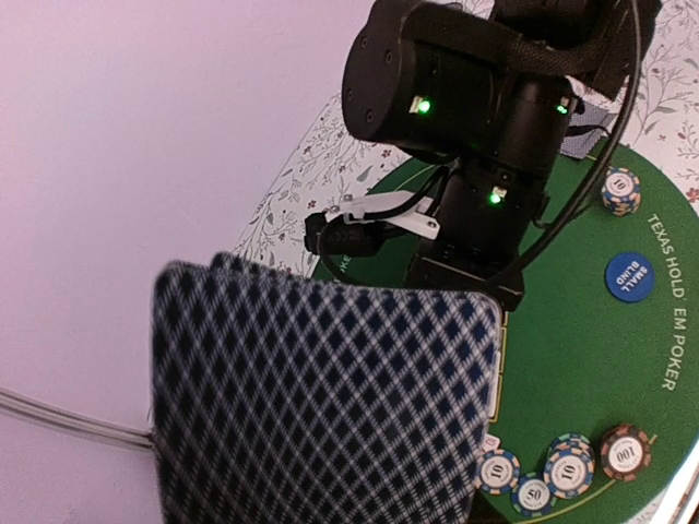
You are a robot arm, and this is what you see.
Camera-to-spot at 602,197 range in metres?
0.315
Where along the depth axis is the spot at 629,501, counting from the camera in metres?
0.189
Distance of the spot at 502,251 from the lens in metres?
0.201
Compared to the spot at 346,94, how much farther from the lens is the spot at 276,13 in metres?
0.419
